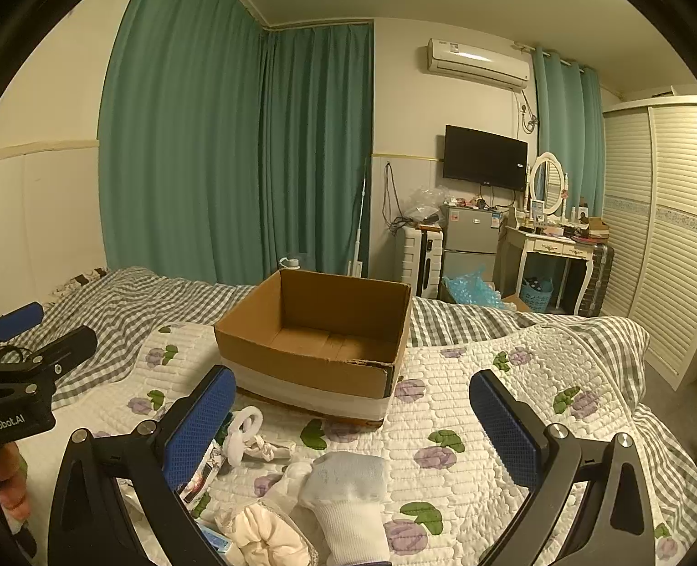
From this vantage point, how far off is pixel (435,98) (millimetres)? It's roughly 1792 mm from the lens.
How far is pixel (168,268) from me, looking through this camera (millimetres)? Pixel (168,268) sits about 1188 mm away.
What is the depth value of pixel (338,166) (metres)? Somewhere near 2.132 m.
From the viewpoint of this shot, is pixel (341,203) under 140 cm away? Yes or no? No.
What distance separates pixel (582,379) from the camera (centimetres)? That's 26.5 cm.
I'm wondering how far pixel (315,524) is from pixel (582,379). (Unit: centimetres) About 37.0 cm apart.
